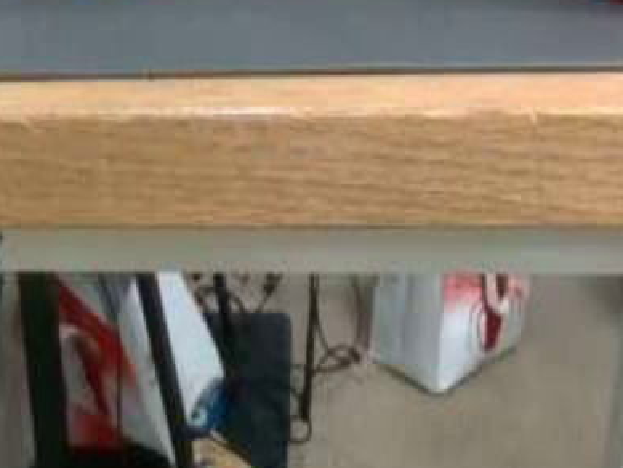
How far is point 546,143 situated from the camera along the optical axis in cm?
17.8

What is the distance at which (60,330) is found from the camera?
125.1cm

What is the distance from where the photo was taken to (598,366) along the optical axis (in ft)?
5.698

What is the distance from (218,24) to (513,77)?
4.26 inches

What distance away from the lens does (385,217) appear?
0.183 metres

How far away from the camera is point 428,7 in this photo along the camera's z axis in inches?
11.55

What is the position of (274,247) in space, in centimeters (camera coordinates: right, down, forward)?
(-0.9, 0.2, 18.9)

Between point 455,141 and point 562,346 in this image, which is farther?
point 562,346

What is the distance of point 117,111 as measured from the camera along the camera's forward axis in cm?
17.8

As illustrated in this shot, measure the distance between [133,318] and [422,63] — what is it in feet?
3.529

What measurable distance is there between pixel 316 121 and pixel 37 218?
6.9 centimetres

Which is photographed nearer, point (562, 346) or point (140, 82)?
point (140, 82)

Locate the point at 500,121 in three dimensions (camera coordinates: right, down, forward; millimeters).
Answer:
(42, -19, 177)

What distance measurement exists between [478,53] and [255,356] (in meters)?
1.412

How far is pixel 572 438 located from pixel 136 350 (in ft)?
2.740

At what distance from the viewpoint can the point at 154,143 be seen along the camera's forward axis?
0.585 feet

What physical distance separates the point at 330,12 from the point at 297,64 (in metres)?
0.079

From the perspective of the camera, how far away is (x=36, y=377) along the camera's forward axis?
3.942 ft

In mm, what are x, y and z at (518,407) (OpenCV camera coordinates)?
(413, 262, 1606)

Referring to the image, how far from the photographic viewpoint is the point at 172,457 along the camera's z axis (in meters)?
1.296
